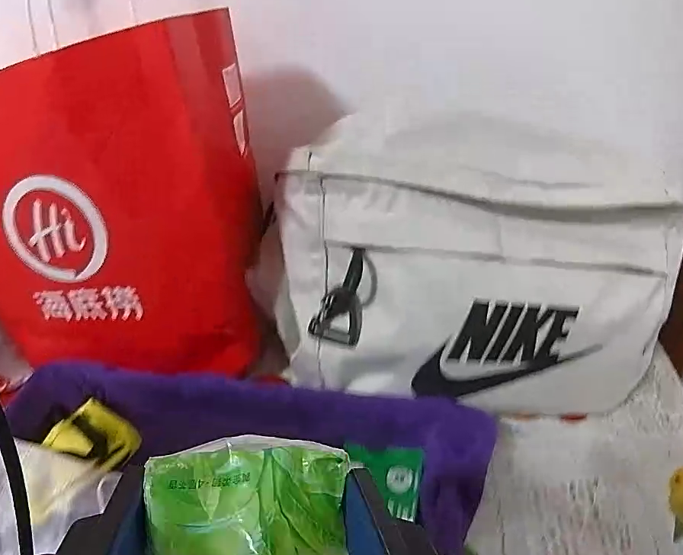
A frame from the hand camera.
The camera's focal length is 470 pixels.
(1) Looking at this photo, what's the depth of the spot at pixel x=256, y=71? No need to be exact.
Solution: 36 cm
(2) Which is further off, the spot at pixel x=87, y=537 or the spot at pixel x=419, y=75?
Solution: the spot at pixel x=419, y=75
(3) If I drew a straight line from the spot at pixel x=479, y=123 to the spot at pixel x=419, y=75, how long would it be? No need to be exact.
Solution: 8 cm
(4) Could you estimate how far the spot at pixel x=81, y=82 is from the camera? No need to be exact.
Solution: 22 cm
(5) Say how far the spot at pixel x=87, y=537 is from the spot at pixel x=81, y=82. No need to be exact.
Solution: 24 cm
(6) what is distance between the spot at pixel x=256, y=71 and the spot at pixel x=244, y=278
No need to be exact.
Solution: 18 cm
